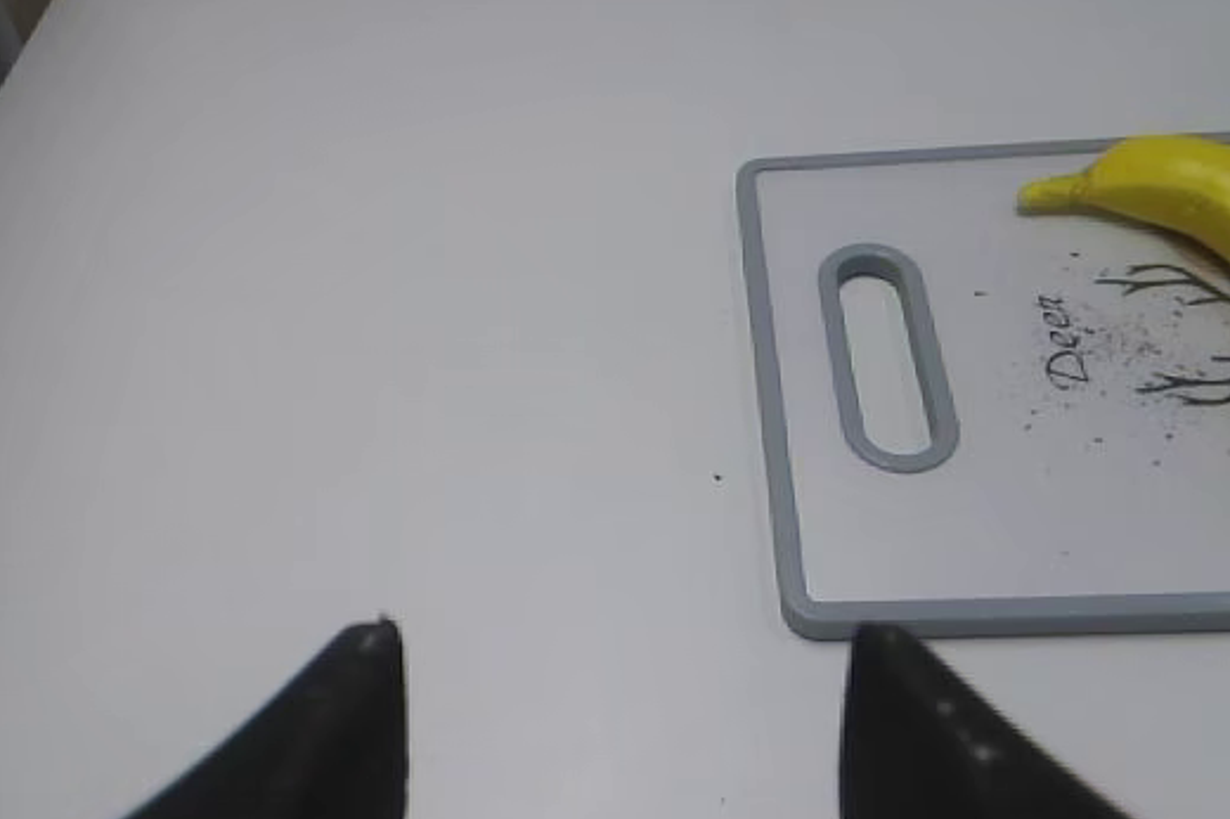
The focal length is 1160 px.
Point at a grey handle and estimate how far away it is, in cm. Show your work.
Position in the image: (883, 261)
Endpoints: (833, 371), (936, 346)
Size in pixels = sqrt((936 - 833)**2 + (371 - 346)**2) = 106 px
Actual size ~ 4.0 cm
Depth = focal length * actual size / size in pixels = 1160 * 4.0 / 106 = 43.8 cm
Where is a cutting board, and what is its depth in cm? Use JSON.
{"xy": [1060, 436], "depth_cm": 40.9}
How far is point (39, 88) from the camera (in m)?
0.591
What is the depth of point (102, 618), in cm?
39.5
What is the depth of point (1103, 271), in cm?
45.7
